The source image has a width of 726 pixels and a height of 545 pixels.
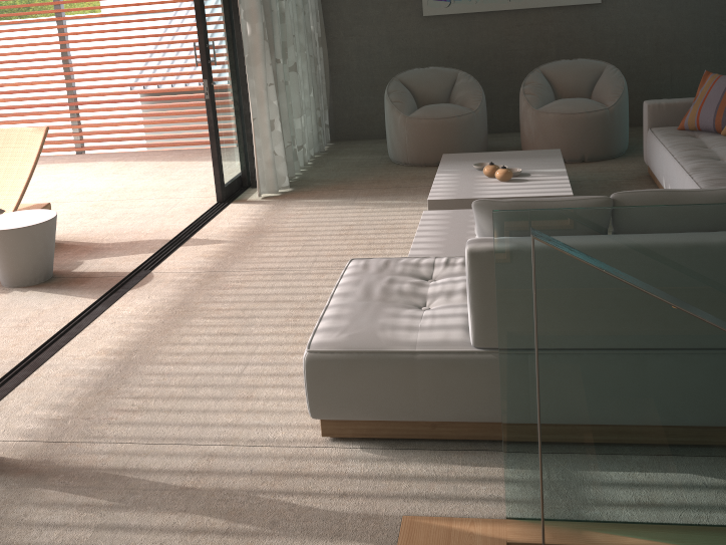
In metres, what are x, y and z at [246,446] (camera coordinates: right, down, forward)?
(-0.43, 0.64, 3.36)

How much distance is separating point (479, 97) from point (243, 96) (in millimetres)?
2133

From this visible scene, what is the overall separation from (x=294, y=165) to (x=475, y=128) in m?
1.63

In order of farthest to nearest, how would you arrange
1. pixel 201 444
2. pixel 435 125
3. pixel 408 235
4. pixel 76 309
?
pixel 435 125
pixel 408 235
pixel 76 309
pixel 201 444

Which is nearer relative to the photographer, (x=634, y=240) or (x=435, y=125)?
(x=634, y=240)

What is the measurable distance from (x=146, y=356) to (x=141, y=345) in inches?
6.0

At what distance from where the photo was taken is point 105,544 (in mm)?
2846

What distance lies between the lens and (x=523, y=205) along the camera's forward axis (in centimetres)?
306

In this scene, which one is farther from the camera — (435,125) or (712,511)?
(435,125)

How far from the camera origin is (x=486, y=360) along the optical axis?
3103 millimetres

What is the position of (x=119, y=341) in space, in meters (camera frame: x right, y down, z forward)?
(-1.20, 0.34, 4.42)

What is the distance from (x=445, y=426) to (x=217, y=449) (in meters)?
0.85

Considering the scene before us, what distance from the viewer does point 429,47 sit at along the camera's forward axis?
8804mm

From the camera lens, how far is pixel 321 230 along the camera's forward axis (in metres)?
6.05

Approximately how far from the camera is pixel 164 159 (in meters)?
9.16

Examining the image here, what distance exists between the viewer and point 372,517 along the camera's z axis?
9.46 ft

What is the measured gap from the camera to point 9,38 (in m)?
9.52

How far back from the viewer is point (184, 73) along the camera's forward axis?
9.35 meters

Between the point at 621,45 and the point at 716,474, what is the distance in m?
6.64

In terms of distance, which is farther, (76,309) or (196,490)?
(76,309)

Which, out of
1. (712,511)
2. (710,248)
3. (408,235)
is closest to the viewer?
(710,248)

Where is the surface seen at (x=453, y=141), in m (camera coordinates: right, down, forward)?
(0.79, -1.14, 7.62)

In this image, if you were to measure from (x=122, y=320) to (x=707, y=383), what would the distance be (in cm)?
308
